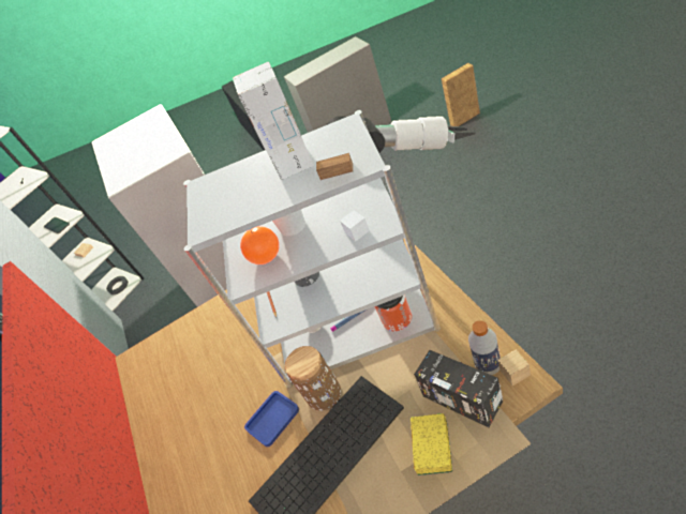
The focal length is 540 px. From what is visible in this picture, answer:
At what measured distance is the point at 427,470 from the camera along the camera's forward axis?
3.435 ft

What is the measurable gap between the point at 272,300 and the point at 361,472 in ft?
1.40

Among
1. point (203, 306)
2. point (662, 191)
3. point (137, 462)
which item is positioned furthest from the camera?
point (662, 191)

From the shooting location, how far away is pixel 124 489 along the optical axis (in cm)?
114.8

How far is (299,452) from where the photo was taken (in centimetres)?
116.2

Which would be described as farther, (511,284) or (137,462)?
(511,284)

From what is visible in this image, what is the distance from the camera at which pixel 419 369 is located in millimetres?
1110

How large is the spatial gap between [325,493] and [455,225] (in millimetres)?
1591

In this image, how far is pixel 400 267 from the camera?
1.21m

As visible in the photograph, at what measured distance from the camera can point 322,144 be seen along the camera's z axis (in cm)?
105.5

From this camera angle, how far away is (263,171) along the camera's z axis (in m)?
1.05

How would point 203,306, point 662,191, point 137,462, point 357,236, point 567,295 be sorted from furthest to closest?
1. point 662,191
2. point 567,295
3. point 203,306
4. point 137,462
5. point 357,236

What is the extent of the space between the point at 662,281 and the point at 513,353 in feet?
3.75

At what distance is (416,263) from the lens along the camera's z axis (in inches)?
43.61

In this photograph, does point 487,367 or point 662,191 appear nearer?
point 487,367

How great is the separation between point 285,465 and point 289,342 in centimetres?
31.9

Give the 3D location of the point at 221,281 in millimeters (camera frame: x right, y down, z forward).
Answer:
(-514, 102, 2281)

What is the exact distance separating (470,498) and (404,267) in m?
0.88

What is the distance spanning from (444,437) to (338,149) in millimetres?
600

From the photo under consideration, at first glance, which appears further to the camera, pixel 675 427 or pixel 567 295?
pixel 567 295

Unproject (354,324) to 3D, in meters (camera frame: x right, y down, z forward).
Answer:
(0.028, 0.170, 1.348)

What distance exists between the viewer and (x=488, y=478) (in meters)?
1.68

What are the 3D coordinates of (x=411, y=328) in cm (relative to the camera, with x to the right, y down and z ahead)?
(16.2, 17.0, 128.9)
